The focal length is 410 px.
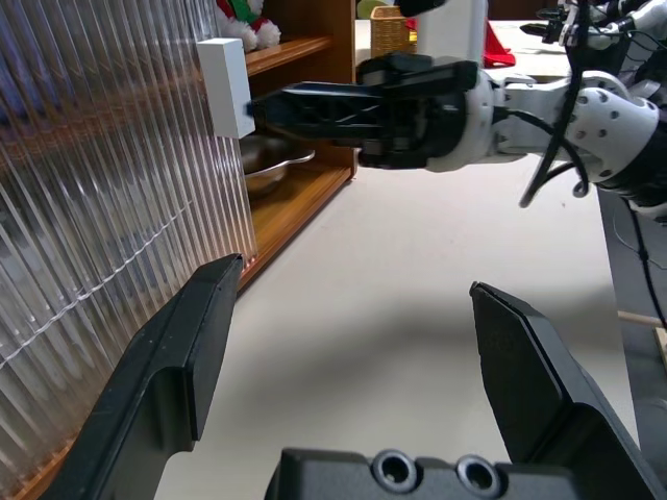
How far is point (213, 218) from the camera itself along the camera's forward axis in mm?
281

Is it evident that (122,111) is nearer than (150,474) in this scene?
No

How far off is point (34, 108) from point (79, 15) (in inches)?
1.80

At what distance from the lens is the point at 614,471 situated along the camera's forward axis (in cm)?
6.3

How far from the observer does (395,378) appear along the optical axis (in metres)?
0.263

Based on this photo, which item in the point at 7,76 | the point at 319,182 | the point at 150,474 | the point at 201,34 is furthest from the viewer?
the point at 319,182

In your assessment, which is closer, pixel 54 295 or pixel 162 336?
pixel 162 336

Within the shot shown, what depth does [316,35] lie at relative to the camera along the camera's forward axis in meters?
0.390

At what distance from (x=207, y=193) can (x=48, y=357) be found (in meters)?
0.130

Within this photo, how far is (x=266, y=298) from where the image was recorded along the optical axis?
329 millimetres

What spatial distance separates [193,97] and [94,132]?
67mm

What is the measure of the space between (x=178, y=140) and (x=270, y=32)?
0.536ft

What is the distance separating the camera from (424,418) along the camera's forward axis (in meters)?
0.238

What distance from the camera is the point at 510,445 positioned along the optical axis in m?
0.084

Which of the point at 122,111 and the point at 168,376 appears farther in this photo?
the point at 122,111

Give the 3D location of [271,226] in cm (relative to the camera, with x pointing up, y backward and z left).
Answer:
(2.2, -37.7, 5.7)

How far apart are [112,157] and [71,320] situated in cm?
8.4

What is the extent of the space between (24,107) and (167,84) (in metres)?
0.076

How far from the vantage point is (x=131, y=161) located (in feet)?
0.707

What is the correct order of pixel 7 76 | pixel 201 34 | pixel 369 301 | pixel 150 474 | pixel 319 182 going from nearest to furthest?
pixel 150 474, pixel 7 76, pixel 201 34, pixel 369 301, pixel 319 182

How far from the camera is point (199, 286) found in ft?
0.274

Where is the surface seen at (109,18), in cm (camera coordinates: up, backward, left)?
(10.7, -18.6, 10.3)

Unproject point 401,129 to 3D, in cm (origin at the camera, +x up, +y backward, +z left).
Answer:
(6.5, -22.0, -3.7)
